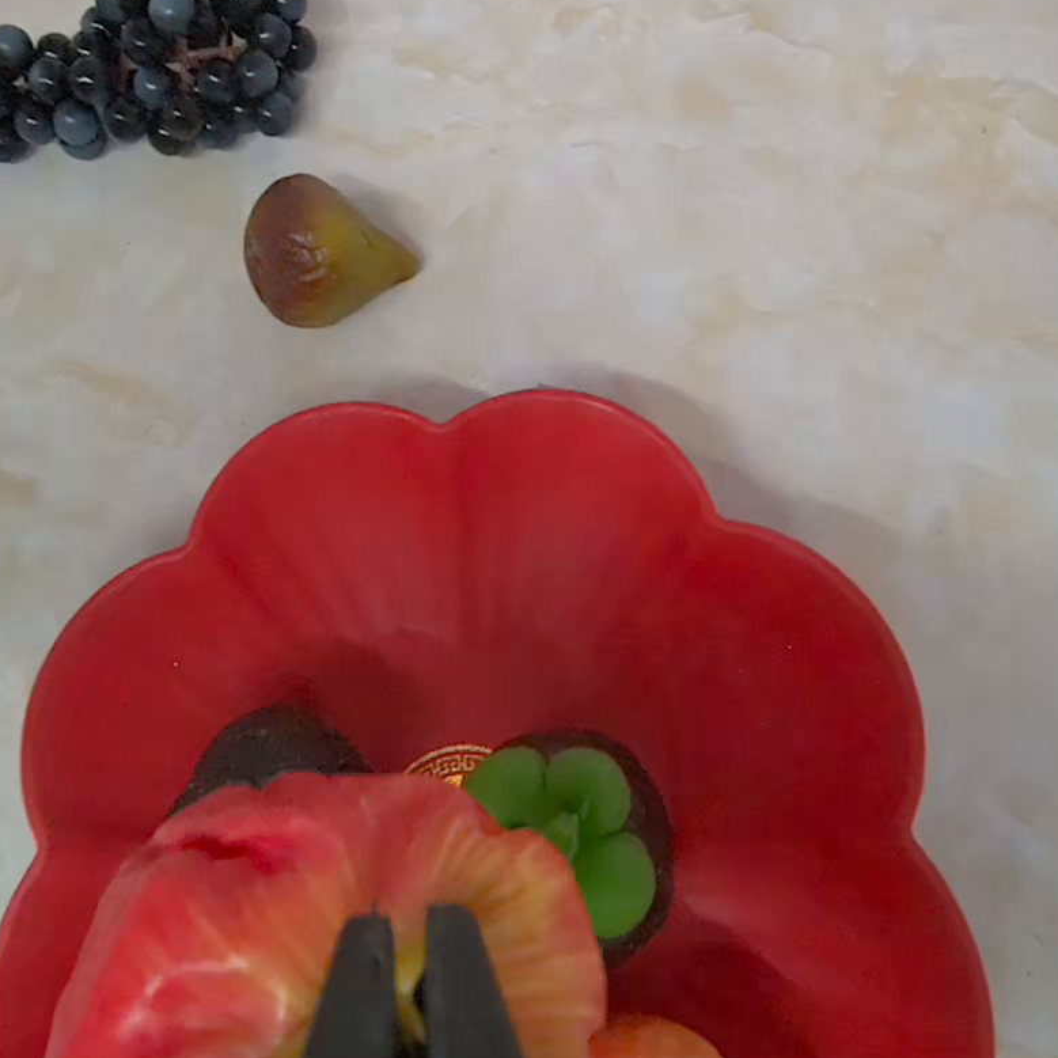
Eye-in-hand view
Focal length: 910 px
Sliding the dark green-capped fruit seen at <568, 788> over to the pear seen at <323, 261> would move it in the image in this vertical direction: up.
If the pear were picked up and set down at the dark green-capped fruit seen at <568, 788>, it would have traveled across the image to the right.
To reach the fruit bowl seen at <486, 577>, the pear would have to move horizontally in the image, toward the right.
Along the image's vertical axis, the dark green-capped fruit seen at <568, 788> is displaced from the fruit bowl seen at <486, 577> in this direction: down.
